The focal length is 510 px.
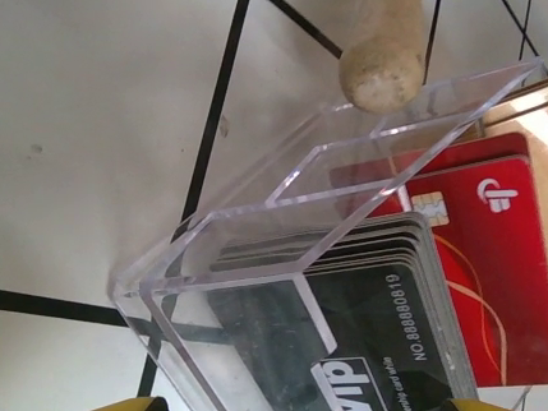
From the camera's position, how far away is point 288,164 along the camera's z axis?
0.152 meters

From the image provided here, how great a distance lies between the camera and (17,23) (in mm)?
105

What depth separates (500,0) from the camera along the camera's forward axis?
0.901 ft

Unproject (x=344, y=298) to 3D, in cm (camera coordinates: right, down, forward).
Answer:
(1.6, 2.2, 11.6)

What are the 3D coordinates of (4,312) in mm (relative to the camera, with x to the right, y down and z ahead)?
(-55, 22, 104)

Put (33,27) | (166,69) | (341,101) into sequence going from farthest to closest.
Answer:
(341,101) > (166,69) > (33,27)

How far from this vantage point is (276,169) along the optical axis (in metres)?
0.152

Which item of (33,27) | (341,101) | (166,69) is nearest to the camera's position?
(33,27)

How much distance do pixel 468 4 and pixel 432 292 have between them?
0.187 meters

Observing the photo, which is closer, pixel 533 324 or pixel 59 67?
pixel 59 67

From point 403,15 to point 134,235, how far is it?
0.090 meters

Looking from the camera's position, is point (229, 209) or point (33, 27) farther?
point (229, 209)

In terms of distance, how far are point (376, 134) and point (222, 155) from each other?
45 millimetres

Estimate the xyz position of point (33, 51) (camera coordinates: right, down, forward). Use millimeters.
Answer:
(-49, -32, 108)

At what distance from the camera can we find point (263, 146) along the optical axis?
0.153 m

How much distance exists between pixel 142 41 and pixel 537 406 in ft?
1.205

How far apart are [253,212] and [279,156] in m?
0.035

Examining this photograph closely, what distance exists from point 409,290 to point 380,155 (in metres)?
0.040

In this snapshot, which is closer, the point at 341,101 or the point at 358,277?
the point at 358,277

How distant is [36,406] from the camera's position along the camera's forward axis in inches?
4.25

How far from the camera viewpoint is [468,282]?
5.73 inches

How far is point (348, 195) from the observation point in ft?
0.396

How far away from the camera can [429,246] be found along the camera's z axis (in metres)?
0.114
